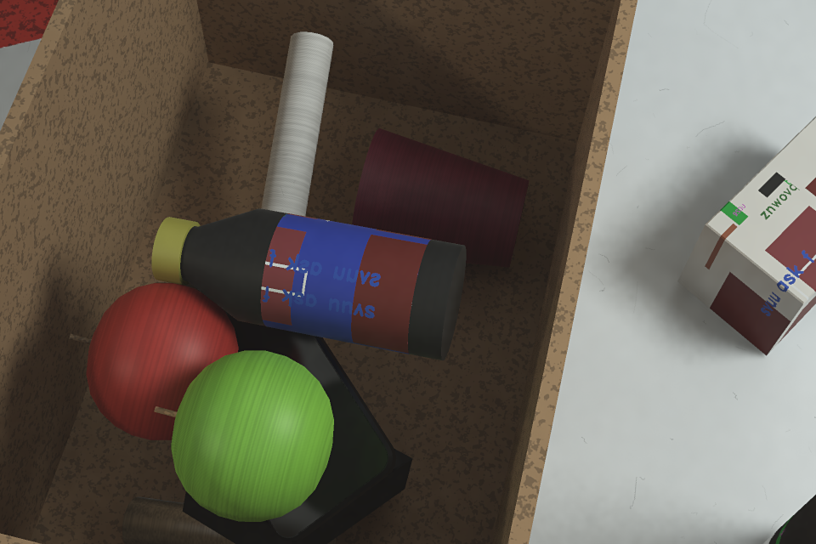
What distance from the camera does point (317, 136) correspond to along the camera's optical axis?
0.73 m

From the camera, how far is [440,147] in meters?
0.82

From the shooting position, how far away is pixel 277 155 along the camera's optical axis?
721 millimetres

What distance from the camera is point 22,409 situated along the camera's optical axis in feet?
2.13

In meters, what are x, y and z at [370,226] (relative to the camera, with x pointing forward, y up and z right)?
(0.732, 0.026, -0.021)

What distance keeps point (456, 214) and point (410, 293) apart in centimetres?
17.5

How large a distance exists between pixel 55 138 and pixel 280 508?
0.21 metres

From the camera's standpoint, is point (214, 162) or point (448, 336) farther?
point (214, 162)

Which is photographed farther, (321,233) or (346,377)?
(346,377)

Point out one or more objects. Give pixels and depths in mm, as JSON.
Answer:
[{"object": "cup", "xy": [439, 198], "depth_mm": 726}]

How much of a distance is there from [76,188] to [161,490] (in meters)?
0.18

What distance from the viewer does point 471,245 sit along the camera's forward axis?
2.408 ft

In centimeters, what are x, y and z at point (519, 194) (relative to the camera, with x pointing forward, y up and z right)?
(73.3, 4.4, 6.3)

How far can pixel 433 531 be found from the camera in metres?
0.71

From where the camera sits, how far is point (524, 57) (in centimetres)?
76.1

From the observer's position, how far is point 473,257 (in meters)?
0.74

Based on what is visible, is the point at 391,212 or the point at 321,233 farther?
the point at 391,212

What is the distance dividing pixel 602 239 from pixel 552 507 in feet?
0.57
